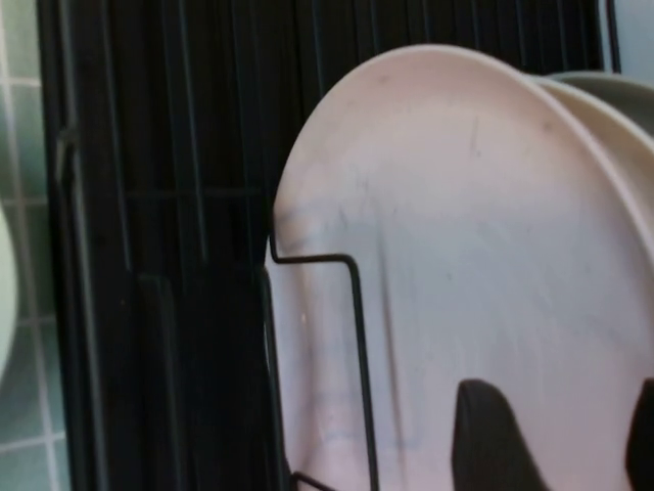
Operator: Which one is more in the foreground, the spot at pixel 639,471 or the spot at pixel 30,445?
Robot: the spot at pixel 639,471
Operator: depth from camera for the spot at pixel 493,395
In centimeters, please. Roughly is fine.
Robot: around 10 cm
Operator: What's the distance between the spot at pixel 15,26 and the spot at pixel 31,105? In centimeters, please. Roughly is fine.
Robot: around 3 cm
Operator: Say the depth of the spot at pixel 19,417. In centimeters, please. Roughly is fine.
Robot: around 25 cm
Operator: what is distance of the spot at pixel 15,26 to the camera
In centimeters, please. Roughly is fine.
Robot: around 26 cm
